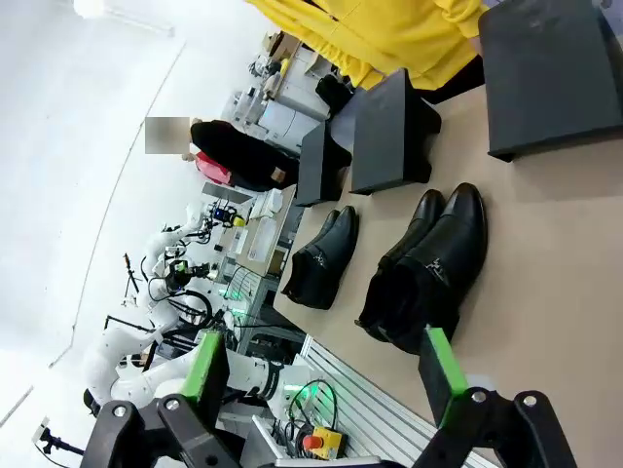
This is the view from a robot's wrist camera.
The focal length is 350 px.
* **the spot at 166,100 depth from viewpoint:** 454 centimetres
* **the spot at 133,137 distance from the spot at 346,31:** 457 centimetres
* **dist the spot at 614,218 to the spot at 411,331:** 31 centimetres
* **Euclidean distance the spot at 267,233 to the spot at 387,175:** 168 centimetres
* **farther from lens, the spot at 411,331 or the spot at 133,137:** the spot at 133,137
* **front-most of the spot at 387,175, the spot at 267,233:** the spot at 387,175
